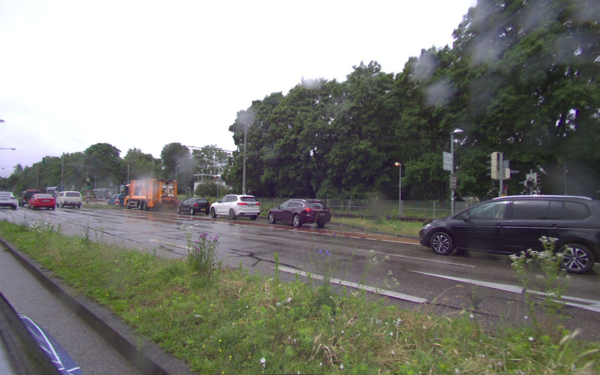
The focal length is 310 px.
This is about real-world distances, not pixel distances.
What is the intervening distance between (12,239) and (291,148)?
35.9 meters

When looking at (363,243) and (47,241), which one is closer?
(47,241)

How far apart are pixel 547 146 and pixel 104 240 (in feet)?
83.4

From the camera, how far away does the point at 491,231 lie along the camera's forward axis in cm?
768

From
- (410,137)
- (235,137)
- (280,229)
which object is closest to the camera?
(280,229)

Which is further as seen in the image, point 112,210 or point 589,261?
point 112,210

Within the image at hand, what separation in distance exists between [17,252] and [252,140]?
38.2 meters

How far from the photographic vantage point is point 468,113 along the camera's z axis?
930 inches

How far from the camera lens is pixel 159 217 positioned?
31580 millimetres

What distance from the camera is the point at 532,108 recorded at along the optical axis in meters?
19.9

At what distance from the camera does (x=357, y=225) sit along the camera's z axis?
56.1ft

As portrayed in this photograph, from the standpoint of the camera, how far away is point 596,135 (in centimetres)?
1882

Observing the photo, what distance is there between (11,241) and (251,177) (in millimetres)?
37456

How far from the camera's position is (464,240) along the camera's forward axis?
826cm

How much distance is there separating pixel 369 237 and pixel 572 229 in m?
9.90

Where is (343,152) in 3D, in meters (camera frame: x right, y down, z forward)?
(5.09, -3.51, 32.61)

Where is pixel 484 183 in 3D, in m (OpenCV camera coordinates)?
(14.29, -0.21, 23.51)

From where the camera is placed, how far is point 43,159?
133 ft

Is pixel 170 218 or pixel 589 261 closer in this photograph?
pixel 589 261

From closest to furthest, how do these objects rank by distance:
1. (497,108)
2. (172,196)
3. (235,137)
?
(497,108) < (172,196) < (235,137)

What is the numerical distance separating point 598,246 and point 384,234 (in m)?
7.94

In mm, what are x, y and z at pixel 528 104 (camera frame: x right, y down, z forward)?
(14808, -5052, 19767)

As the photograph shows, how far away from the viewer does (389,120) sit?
3242cm
